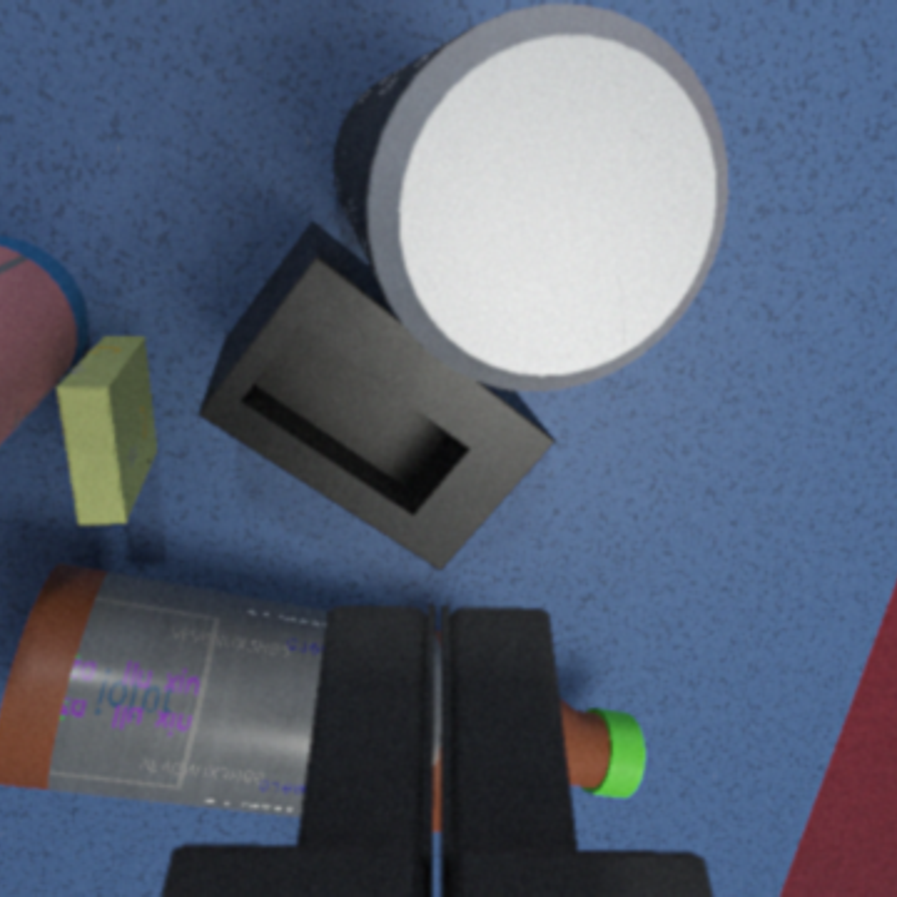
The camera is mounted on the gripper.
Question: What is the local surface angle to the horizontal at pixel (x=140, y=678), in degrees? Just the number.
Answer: 43

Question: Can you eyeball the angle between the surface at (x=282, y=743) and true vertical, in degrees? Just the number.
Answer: 69

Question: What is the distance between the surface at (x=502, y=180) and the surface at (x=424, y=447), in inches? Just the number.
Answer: 4

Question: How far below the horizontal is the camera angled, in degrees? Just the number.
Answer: 65

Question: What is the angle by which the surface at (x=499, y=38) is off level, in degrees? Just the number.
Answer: 44

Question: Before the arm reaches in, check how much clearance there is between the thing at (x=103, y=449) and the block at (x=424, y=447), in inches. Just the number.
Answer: 1

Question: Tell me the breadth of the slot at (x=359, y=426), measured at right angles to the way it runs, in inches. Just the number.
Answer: 1

